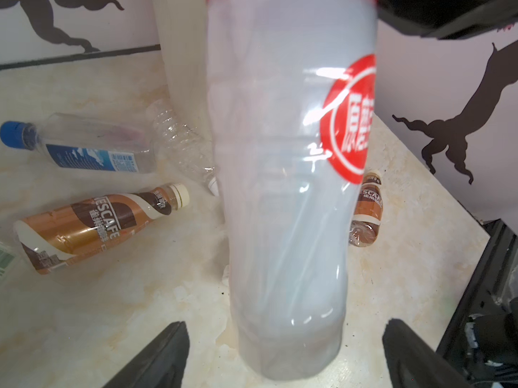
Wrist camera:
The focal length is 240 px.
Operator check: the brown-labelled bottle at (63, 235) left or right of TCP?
left
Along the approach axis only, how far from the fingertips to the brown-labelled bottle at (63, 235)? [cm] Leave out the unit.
13.1
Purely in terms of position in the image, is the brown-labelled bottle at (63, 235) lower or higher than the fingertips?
higher
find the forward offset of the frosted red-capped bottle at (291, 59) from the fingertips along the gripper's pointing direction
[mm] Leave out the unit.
15
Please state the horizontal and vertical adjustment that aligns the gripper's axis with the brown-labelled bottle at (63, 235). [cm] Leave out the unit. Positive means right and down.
(-21.5, 4.5)
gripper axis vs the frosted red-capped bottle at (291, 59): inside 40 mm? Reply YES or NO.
NO
